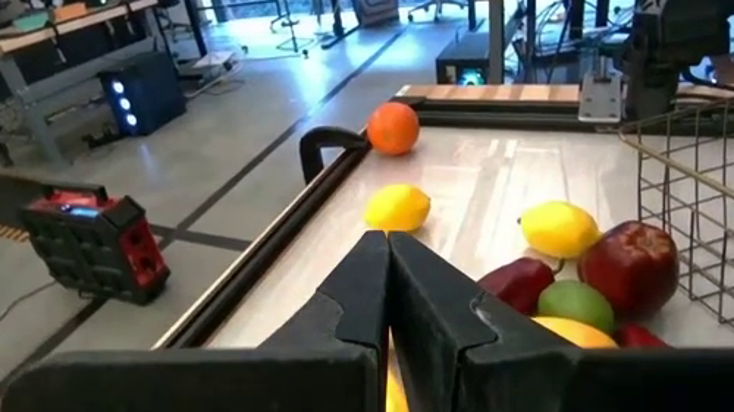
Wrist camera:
Q1. Would a rightward swipe starting at the red round fruit located at (627,264), as seen by the camera, head toward the lemon located at (400,204)?
A1. no

Q2. If the gripper traveled in a straight line from the camera to each object, which trip would be shorter, the lemon located at (400,204) or the red round fruit located at (627,264)?
A2. the red round fruit

Q3. If you flipped this picture across its vertical axis, on which side of the red round fruit located at (627,264) would the lemon located at (400,204) be: left or right?
A3. right

Q4. A laser rangefinder at the camera fires one pulse that strikes both the red round fruit located at (627,264) and the lemon located at (400,204). Does the reflection off the red round fruit located at (627,264) come back later?
A4. no

